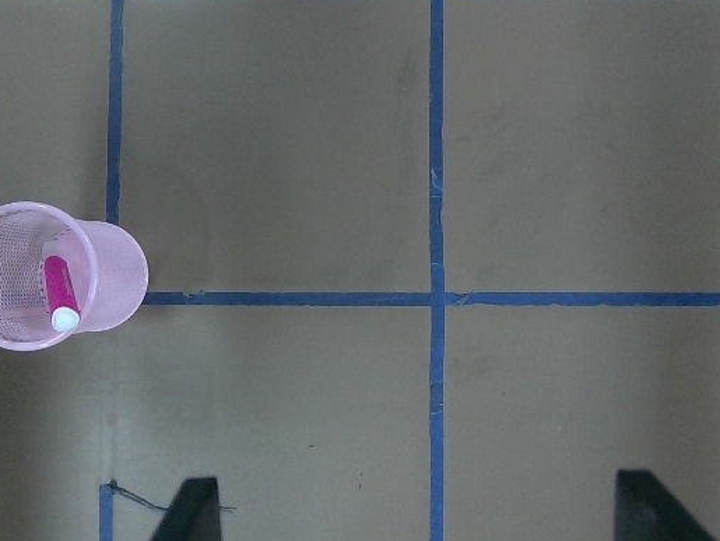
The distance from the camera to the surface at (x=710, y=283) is 48cm.
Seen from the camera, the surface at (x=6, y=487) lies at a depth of 49cm.
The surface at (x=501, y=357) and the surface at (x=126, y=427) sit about 29cm from each other.
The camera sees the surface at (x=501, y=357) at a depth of 49cm.
